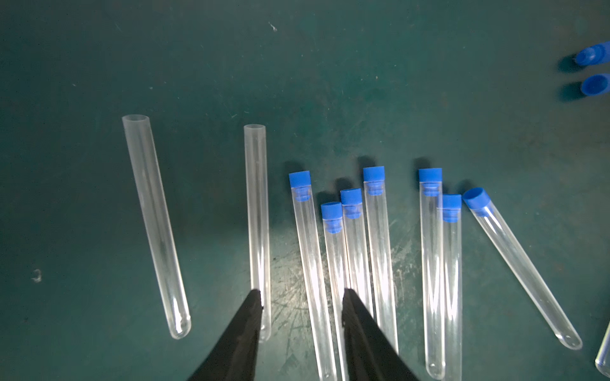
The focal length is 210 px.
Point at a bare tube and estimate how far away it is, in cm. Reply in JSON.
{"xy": [255, 134], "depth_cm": 15.5}
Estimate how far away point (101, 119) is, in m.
0.145
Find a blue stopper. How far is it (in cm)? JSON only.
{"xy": [477, 200], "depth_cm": 16.6}
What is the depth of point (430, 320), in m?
0.171
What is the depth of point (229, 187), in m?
0.155
